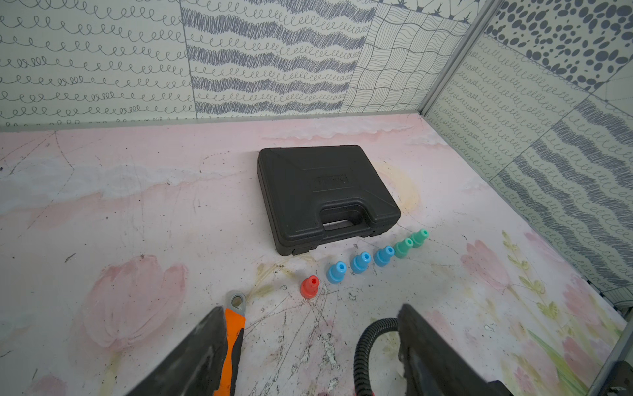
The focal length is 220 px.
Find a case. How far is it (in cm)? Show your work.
Position in the image: (321, 184)
Edge pixels: (317, 146), (340, 239)
Span in the image = √((340 - 317)² + (239 - 146)²) = 96 px
True span ≈ 18.3 cm
Depth = focal length · true span / span in the image = 220 · 18.3 / 96 = 41.9 cm
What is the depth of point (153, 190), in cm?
37.9
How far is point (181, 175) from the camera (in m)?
0.411
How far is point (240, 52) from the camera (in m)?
0.469
